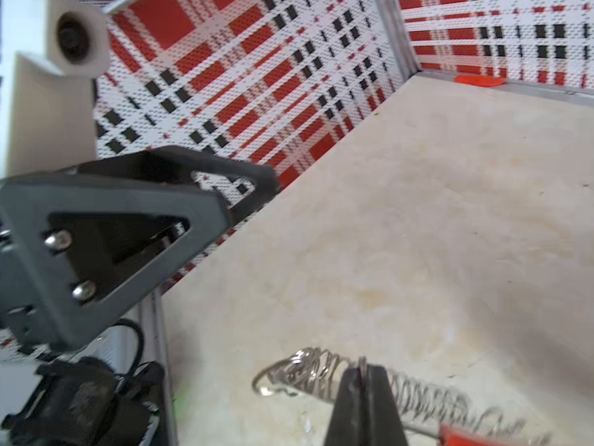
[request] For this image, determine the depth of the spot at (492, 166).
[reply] It's 0.430 m away.
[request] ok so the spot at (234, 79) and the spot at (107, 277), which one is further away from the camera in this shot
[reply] The spot at (234, 79) lies farther out.
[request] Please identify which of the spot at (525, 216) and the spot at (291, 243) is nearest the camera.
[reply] The spot at (525, 216) is the nearer one.
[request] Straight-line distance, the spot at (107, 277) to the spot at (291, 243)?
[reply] Somewhere around 0.432 m.
